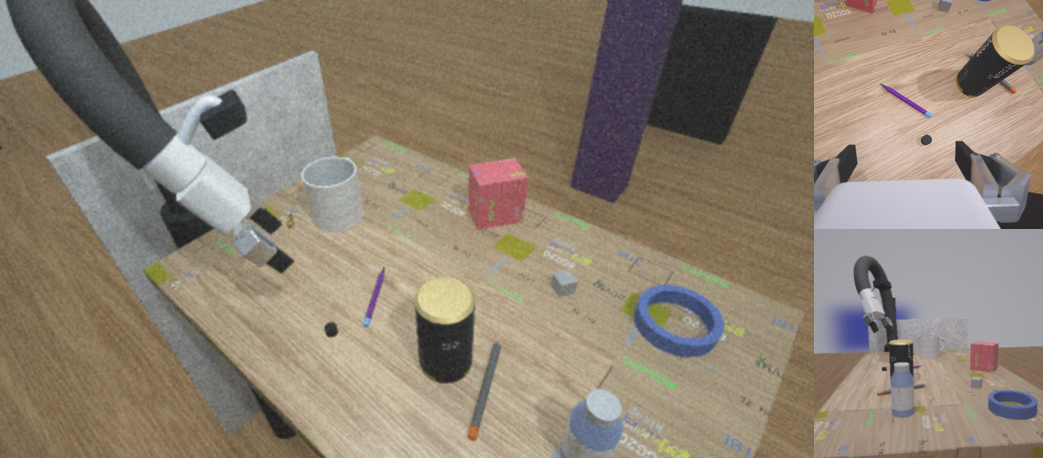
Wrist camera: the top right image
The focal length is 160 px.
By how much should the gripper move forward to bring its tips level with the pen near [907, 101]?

15.2 cm

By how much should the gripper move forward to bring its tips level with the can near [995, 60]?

10.0 cm

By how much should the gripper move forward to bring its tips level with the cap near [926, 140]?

11.7 cm

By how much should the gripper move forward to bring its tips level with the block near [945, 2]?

27.8 cm

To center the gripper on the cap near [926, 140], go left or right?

right

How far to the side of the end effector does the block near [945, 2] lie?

right by 8.8 cm

